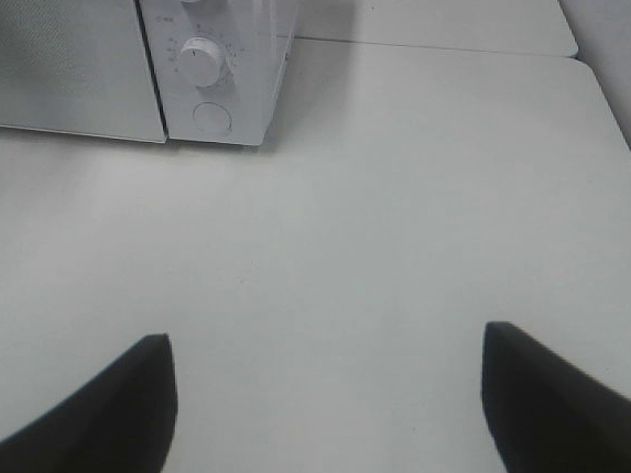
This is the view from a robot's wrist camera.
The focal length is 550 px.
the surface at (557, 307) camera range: 0.433 meters
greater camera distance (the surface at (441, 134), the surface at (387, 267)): the surface at (441, 134)
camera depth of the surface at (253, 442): 0.358 meters
